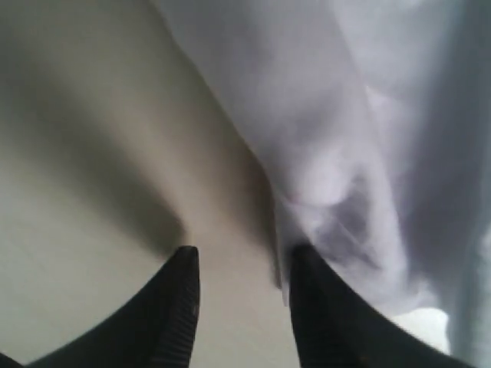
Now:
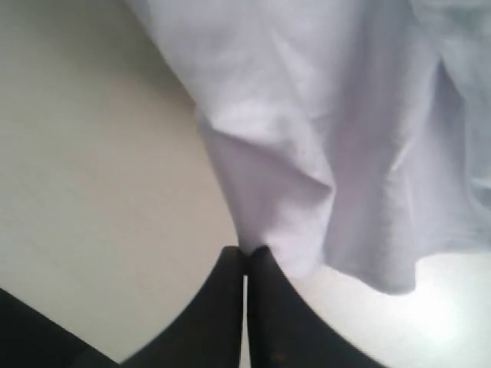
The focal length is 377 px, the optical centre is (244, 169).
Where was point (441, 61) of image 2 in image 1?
out of view
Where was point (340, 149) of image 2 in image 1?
[400, 202]
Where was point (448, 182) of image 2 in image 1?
out of view
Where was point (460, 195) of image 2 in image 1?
out of view
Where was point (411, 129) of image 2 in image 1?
out of view
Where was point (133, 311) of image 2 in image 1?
out of view
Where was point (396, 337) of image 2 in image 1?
out of view
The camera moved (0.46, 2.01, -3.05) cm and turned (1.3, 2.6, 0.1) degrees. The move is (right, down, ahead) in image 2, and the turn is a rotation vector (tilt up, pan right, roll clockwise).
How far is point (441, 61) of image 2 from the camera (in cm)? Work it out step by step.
Match in image 1: out of view, so can't triangulate
Estimated depth ≈ 12.8 cm
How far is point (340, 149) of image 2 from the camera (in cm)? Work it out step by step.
Match in image 1: (400, 202)
Lens distortion: small
Without the rotation = (400, 202) rotated by (-1.3, -2.6, -0.1) degrees = (381, 210)
Disparity in y = 210 - 149 = 61 px
Pixels from centre = 210 - 169 = 41 px
Depth = (focal length · move down - pixels from centre · move ahead) / disparity = (377 · 2.01 - 41 · (-3.05)) / 61 = (757.77 - (-125.05)) / 61 = 882.82 / 61 = 14.5 cm
